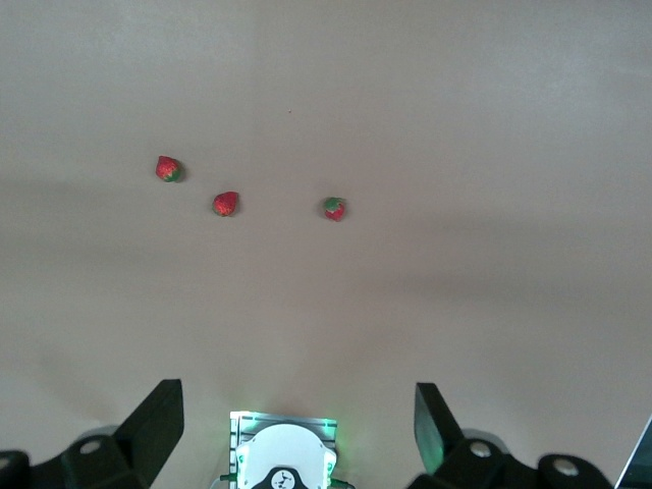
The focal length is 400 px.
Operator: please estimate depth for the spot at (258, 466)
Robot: 26.2 in
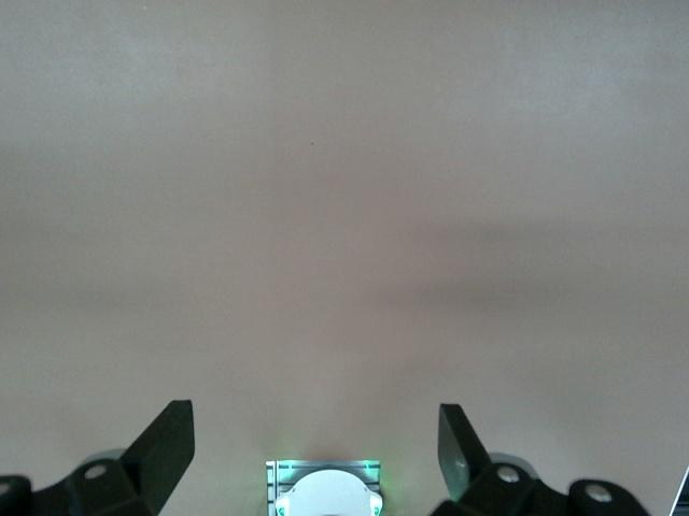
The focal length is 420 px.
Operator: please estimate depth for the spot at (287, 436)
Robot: 27.4 in
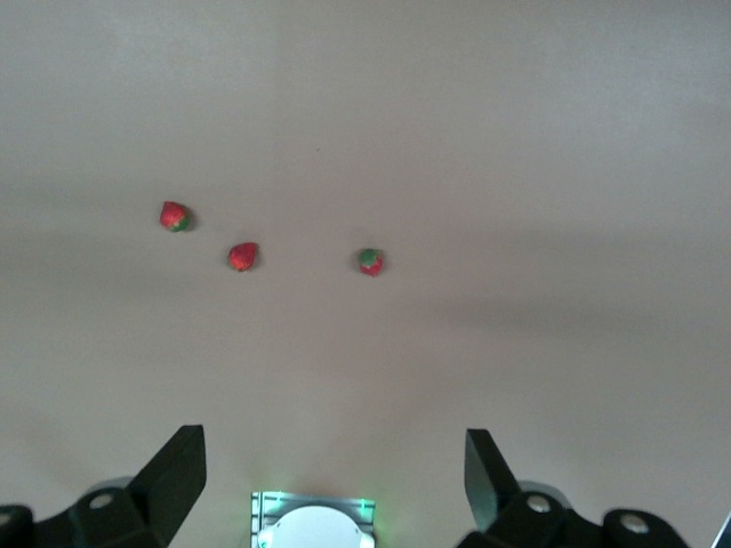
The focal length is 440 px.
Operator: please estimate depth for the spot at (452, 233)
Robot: 22.1 in
